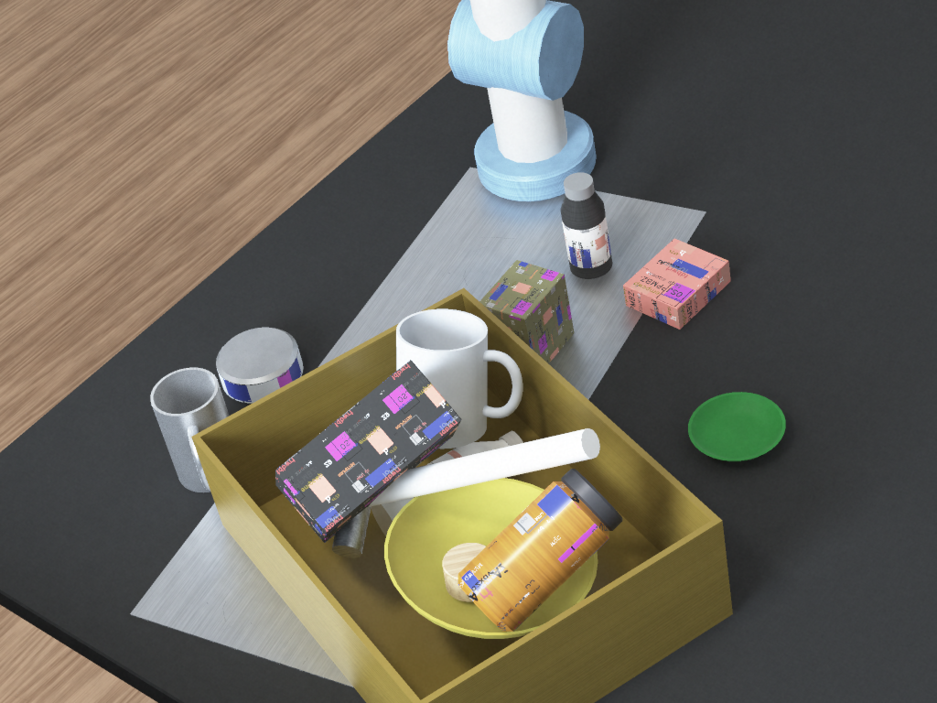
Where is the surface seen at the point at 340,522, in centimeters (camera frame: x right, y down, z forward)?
(-10.8, 14.5, 171.5)

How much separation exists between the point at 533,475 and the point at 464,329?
153mm

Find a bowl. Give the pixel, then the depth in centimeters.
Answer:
(737, 427), 190.9 centimeters

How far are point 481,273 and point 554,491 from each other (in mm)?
535

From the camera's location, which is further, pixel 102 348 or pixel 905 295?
pixel 102 348

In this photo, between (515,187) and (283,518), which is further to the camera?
(515,187)

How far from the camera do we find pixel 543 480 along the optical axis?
1.898 meters

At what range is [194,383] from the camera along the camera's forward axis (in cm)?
195.1

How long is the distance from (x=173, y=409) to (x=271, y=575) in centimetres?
22.0

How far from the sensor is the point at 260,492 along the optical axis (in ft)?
6.307

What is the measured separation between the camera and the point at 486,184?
7.329ft

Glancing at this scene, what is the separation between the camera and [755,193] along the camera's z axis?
216.7 centimetres

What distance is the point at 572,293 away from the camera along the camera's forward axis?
209.3 cm

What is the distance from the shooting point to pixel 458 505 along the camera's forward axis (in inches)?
70.11

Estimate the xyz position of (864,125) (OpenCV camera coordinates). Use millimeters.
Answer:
(435, -248, 2223)

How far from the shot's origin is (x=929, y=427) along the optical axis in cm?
187.5

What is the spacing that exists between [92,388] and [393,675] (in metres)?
0.640

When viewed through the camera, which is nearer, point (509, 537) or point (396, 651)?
point (509, 537)
